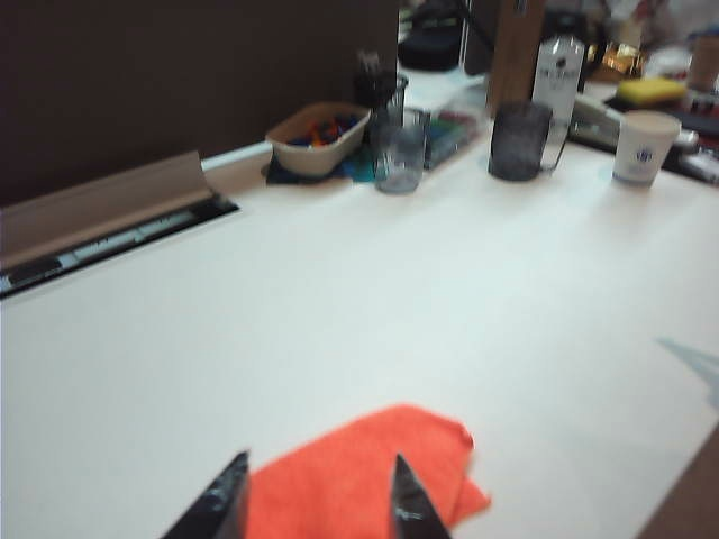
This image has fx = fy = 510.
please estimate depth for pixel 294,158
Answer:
About 27.7 inches.
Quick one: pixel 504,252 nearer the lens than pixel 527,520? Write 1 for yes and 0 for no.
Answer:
0
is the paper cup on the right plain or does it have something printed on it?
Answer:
it has a small dark blue logo printed on its side.
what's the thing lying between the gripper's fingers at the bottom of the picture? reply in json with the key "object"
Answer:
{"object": "orange-red cloth"}
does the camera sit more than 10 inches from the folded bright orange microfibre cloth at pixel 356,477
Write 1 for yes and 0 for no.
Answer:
1
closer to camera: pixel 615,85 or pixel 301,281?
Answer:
Pixel 301,281 is closer.
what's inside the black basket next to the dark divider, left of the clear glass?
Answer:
the basket left of the clear glass is actually beige, not black, and it holds some small blue and orange things.
